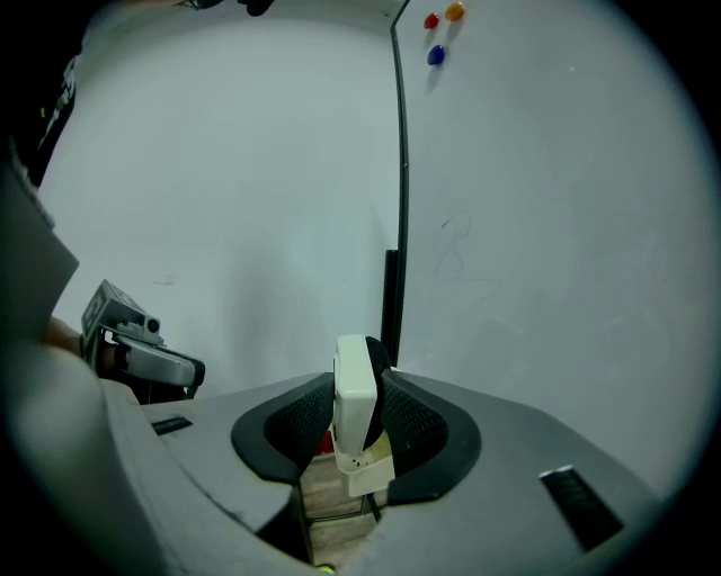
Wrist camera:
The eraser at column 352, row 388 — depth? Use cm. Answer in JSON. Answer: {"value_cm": 9.4}
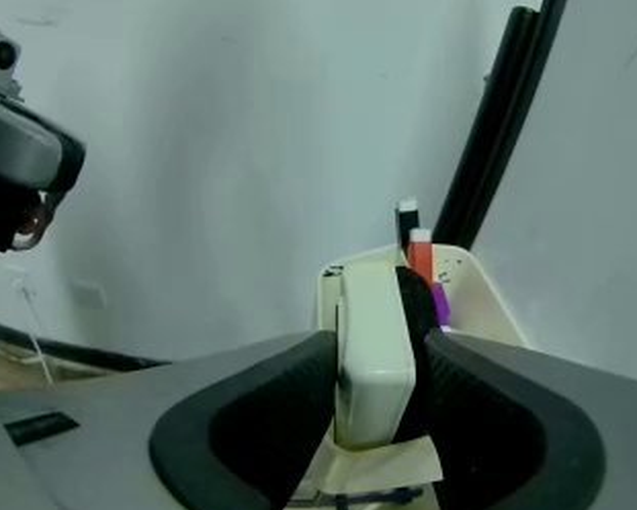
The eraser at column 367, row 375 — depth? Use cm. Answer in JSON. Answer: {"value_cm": 10.6}
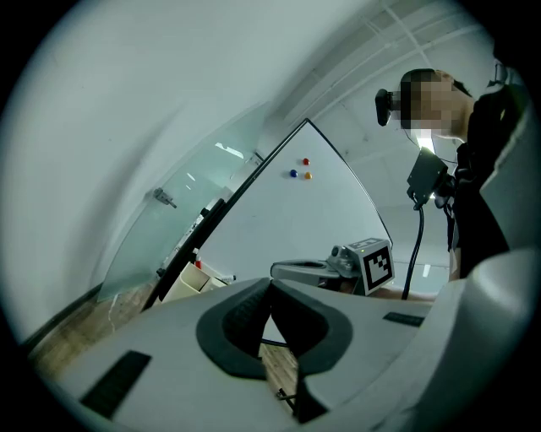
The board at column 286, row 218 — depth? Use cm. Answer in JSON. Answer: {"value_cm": 41.2}
